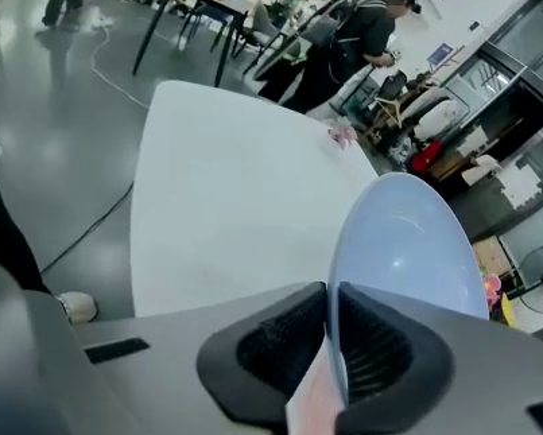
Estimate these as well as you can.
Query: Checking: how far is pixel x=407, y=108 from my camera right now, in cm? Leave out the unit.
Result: 261.6
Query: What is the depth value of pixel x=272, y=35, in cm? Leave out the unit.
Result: 182.7
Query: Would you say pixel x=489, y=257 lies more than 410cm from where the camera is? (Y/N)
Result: N
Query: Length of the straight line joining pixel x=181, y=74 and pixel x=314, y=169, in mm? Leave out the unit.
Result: 2033
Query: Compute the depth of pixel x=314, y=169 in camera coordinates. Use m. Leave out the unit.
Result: 0.461
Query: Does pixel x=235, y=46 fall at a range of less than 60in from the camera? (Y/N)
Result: N
